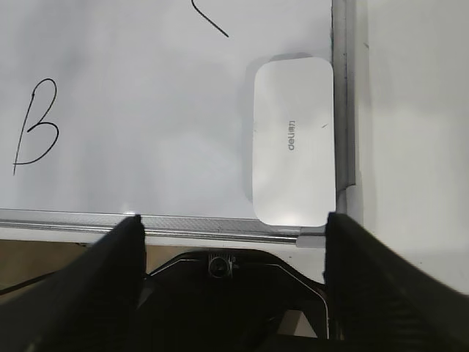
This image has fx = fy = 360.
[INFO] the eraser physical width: 6.1 cm
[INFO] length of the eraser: 13.3 cm
